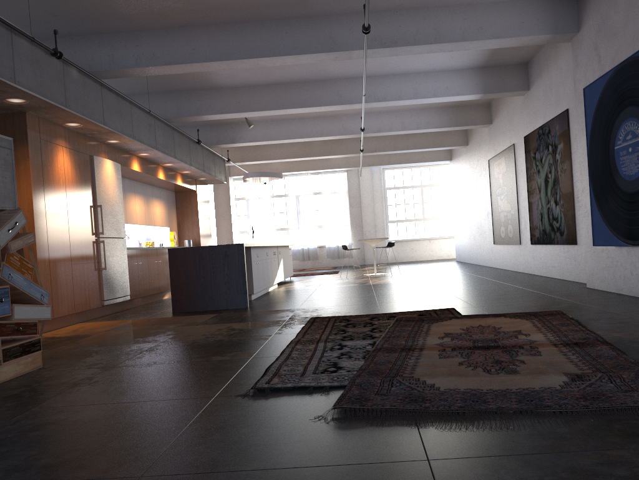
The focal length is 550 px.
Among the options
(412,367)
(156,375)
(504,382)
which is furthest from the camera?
(156,375)

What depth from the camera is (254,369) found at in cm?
389

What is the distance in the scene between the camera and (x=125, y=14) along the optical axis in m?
7.09

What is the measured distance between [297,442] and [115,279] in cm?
722

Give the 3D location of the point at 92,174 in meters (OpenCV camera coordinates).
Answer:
(-3.78, -1.17, 8.31)

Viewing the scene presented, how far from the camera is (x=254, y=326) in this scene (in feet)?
20.1

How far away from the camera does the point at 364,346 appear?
4321 millimetres

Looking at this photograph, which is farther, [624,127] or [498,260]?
[498,260]

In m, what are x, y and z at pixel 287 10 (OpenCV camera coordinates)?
(-0.73, -3.19, 7.29)

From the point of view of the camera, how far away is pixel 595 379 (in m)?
2.90

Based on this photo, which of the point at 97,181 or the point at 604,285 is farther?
the point at 97,181

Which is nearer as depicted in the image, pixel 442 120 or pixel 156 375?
pixel 156 375

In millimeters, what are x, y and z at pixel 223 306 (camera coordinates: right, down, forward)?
(-1782, 808, 8215)

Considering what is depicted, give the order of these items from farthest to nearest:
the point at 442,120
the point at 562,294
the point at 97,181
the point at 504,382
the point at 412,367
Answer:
the point at 442,120
the point at 97,181
the point at 562,294
the point at 412,367
the point at 504,382

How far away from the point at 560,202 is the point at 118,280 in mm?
7302

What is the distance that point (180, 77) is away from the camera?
31.9 feet

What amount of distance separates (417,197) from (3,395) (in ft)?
63.7

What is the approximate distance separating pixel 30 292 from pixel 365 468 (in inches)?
143

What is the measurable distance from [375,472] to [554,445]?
2.34 ft

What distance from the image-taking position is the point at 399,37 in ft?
24.7

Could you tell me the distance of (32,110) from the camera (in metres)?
6.70

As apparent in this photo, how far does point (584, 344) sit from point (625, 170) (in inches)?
136

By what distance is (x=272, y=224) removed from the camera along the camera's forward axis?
22.1 meters
